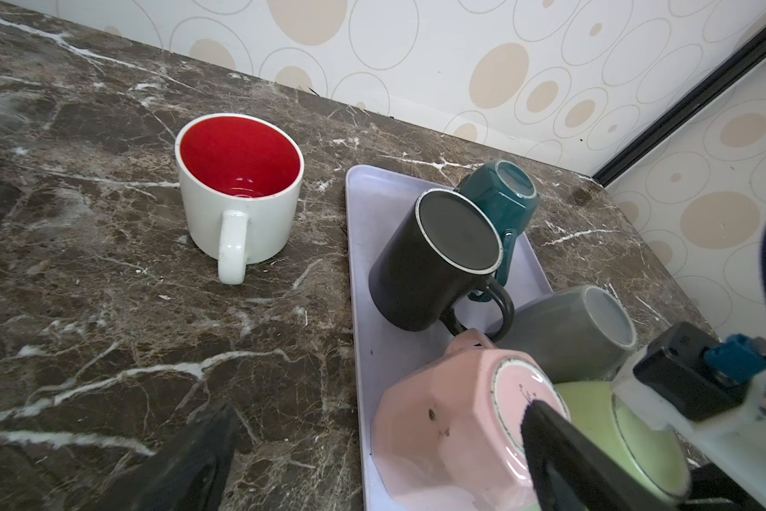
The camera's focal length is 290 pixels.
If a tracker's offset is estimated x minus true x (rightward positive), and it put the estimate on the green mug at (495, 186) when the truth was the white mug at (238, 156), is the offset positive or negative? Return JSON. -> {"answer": "positive"}
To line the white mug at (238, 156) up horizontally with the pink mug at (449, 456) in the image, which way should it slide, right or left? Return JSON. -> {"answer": "right"}
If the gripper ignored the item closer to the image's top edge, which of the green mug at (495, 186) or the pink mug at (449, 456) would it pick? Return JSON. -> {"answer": "the pink mug"}
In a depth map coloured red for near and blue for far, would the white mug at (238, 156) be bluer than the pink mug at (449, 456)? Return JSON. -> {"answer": "yes"}
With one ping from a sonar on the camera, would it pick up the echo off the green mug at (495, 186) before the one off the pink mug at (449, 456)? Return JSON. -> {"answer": "no"}
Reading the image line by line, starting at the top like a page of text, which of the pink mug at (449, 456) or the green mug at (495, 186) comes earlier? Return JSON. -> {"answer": "the green mug"}
